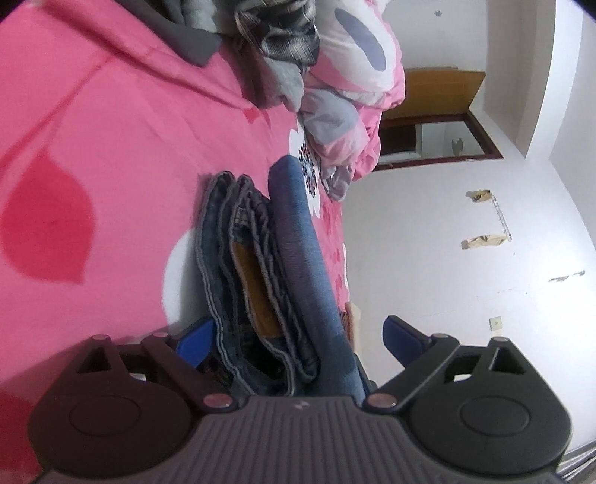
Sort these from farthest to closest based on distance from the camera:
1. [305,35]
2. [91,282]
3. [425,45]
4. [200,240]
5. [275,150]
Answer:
[425,45], [275,150], [305,35], [200,240], [91,282]

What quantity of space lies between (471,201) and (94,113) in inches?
92.33

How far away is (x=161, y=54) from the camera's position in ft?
0.41

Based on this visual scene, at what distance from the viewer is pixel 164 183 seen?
14.8 centimetres

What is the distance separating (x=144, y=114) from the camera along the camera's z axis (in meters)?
0.13

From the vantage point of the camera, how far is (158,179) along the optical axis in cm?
14.2

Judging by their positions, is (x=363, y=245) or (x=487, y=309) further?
(x=363, y=245)

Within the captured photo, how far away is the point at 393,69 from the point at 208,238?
2.365 feet

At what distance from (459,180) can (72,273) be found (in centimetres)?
249.1

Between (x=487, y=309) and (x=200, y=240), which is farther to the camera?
(x=487, y=309)

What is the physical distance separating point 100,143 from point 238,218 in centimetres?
10.5

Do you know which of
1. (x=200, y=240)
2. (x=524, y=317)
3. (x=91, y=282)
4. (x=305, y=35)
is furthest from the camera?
(x=524, y=317)

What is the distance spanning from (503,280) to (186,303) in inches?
78.76

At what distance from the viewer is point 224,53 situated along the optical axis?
251 millimetres

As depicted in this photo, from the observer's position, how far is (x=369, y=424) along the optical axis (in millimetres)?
49

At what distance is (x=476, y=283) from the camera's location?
1558mm

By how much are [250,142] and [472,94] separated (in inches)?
116.33

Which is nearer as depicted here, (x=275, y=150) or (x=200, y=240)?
(x=200, y=240)

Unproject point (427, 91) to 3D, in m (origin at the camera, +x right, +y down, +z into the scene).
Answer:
(1.253, -1.583, 2.150)

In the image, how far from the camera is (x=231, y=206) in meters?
0.19

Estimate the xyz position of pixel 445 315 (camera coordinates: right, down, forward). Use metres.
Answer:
(0.931, 0.419, 1.540)

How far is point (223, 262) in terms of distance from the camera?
0.567 ft

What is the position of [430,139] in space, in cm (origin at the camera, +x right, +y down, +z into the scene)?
(160.1, -137.0, 288.7)
